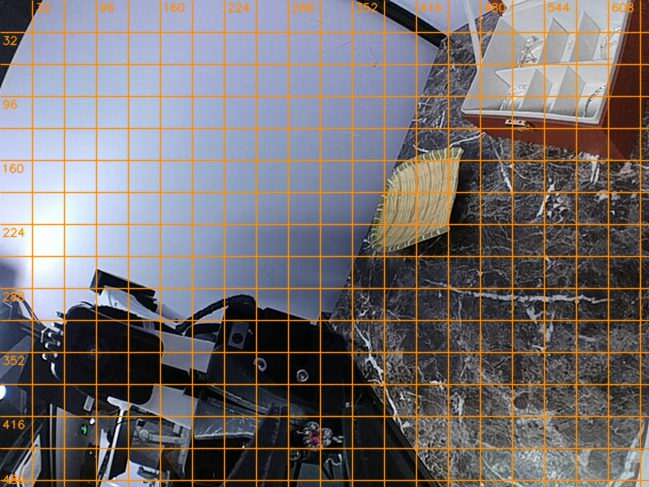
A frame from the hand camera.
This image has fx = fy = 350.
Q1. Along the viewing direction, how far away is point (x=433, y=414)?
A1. about 13.8 in

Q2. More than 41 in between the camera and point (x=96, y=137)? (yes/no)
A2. no

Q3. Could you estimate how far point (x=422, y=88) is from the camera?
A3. about 29.2 in

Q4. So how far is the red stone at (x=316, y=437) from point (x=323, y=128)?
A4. about 27.1 in

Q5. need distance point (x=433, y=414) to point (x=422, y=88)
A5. about 27.5 in

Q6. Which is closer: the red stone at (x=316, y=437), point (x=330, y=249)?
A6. the red stone at (x=316, y=437)

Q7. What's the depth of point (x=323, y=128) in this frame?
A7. about 28.0 in

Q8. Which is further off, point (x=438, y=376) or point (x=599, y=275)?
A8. point (x=438, y=376)

